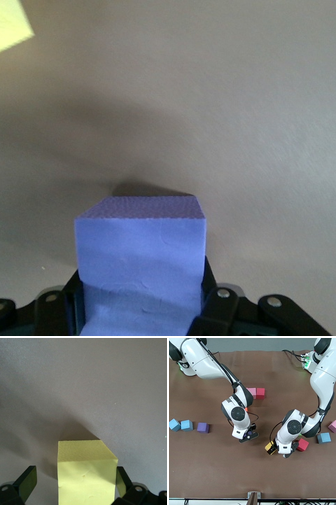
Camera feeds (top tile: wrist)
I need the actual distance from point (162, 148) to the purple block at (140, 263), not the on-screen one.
7.8cm
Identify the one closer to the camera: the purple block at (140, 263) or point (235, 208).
the purple block at (140, 263)
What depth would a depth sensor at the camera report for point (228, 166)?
17.5cm
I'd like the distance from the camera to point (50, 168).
18.2cm
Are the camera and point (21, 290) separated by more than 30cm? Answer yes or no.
no
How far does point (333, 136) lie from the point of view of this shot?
17.0cm
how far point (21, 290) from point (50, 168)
9.5cm
